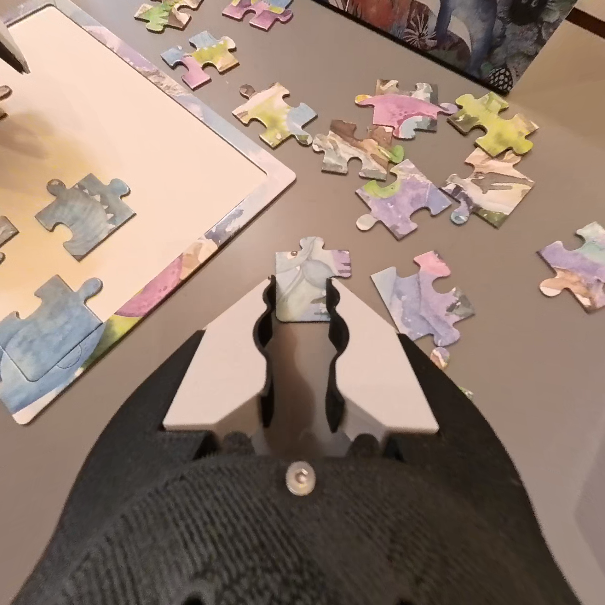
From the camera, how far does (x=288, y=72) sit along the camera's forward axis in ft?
0.667

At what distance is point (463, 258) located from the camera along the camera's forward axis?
0.529 feet

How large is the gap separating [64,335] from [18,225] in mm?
87

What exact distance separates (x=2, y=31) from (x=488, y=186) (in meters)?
0.277

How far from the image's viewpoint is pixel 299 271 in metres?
0.158

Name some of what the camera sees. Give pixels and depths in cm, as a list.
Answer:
- puzzle box (475, 32): 18.2 cm

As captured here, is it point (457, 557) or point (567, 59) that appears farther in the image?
point (567, 59)

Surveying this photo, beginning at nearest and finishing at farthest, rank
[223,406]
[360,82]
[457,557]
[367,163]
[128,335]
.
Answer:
[457,557], [223,406], [128,335], [367,163], [360,82]

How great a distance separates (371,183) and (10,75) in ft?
0.974

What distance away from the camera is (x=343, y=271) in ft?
0.518

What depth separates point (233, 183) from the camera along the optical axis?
0.574 ft

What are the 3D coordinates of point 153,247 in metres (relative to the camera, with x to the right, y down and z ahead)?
(-0.095, -0.035, 0.162)

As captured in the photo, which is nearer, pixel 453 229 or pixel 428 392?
pixel 428 392

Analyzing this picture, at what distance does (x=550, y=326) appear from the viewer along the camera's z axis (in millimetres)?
148

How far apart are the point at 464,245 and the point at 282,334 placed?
130mm

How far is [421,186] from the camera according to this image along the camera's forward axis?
0.570 ft

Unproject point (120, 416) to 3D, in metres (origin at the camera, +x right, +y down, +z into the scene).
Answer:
(-0.046, 0.029, 0.065)

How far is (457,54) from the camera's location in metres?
0.194
